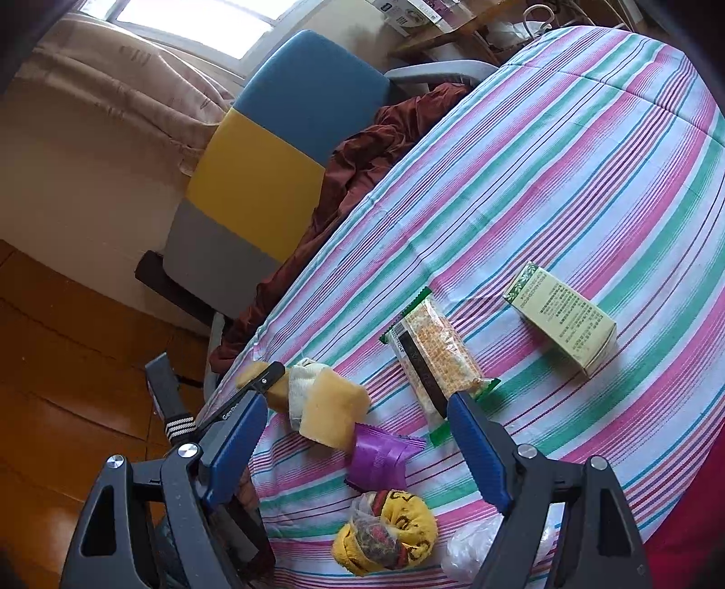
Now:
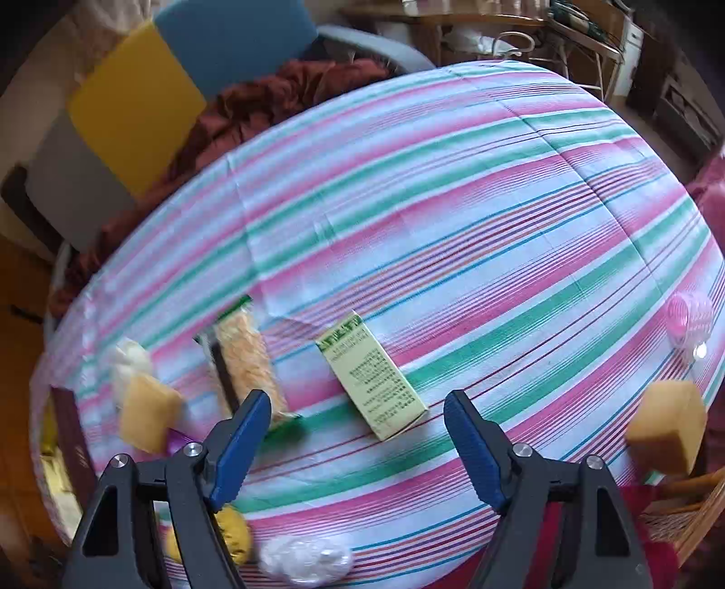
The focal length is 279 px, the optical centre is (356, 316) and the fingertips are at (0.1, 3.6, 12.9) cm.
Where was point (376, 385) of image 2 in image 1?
[567, 314]
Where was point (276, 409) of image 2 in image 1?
[475, 376]
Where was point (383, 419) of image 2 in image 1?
[580, 344]
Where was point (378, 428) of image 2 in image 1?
[578, 355]
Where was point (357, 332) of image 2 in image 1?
[537, 275]
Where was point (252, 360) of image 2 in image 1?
[444, 338]
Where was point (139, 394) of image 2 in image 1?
[324, 389]
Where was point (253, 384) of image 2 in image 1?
[449, 360]
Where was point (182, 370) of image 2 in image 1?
[367, 376]
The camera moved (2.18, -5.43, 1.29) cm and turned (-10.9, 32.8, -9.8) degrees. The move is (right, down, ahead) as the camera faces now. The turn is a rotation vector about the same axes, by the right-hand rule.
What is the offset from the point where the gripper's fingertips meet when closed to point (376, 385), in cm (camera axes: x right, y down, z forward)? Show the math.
In image 1: (567, 314)
Lens distortion: noticeable, but triangulation still works here
With the camera's turn undone = (567, 314) rotated by (10.9, -32.8, 9.8) degrees = (380, 282)
Parallax in y = 282 − 385 = -103 px
Pixels from centre = 282 − 316 = -34 px
Depth = (focal length × move down − pixels from centre × move ahead) / parallax = (279 × (-5.43) − (-34) × 1.29) / (-103) = (-1514.97 − (-43.86)) / (-103) = -1471.11 / (-103) = 14.3 cm
Right of the camera = (x − centre x) × depth / focal length = (376 − 356) × 14.3 / 279 = 1.0 cm
Down from the camera = (y − centre y) × depth / focal length = (385 − 316) × 14.3 / 279 = 3.5 cm
Offset = (right, down, depth) − fingertips = (1.0, 3.5, 14.3) − (0.1, 3.6, 12.9) = (0.9, -0.1, 1.4) cm
Is that point where the fingertips would close? maybe
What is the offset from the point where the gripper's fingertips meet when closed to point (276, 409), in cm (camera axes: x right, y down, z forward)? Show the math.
In image 1: (475, 376)
Lens distortion: small
With the camera's turn undone = (475, 376) rotated by (10.9, -32.8, 9.8) degrees = (301, 323)
Parallax in y = 323 − 409 = -86 px
Pixels from centre = 323 − 316 = 7 px
Depth = (focal length × move down − pixels from centre × move ahead) / parallax = (279 × (-5.43) − 7 × 1.29) / (-86) = (-1514.97 − 9.03) / (-86) = -1524 / (-86) = 17.7 cm
Right of the camera ≈ -5.4 cm
Down from the camera ≈ 6.4 cm
Offset = (right, down, depth) − fingertips = (-5.4, 6.4, 17.7) − (0.1, 3.6, 12.9) = (-5.5, 2.8, 4.8) cm
Is that point where the fingertips would close? no
